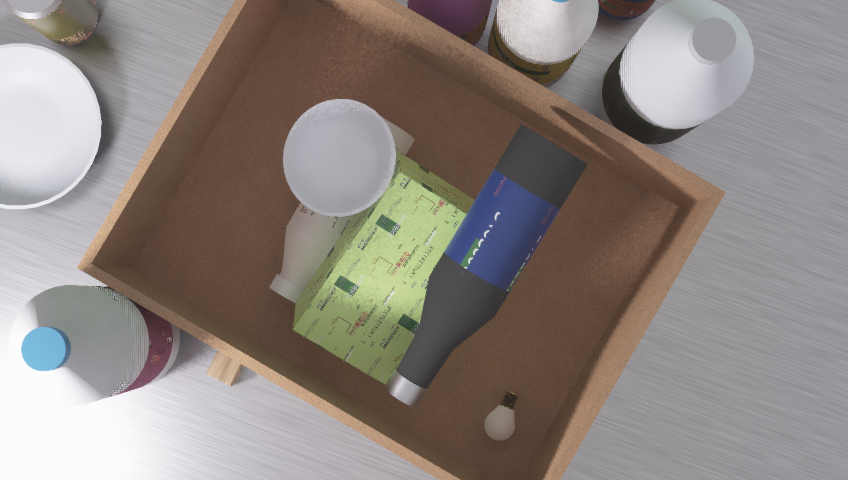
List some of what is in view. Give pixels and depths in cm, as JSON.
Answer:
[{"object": "bottle", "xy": [88, 345], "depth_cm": 107.8}, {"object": "bowl", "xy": [339, 157], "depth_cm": 125.6}]

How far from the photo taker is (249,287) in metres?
1.350

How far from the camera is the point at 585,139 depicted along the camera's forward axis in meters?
1.265

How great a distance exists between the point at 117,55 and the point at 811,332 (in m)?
0.654

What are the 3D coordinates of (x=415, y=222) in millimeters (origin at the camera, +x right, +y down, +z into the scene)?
(-7, -14, 1226)

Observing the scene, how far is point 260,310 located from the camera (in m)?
1.349

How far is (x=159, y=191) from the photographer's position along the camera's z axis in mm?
1279

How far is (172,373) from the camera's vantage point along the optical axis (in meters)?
1.350

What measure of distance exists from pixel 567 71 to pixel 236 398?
40.7 cm

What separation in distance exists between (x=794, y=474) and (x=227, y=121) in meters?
0.582

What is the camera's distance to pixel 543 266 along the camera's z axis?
1351 mm

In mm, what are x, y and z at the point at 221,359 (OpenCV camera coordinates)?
(-173, 102, 1326)

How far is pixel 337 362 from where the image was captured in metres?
1.347

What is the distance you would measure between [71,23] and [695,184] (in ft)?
1.740

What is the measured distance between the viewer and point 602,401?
118.0 cm
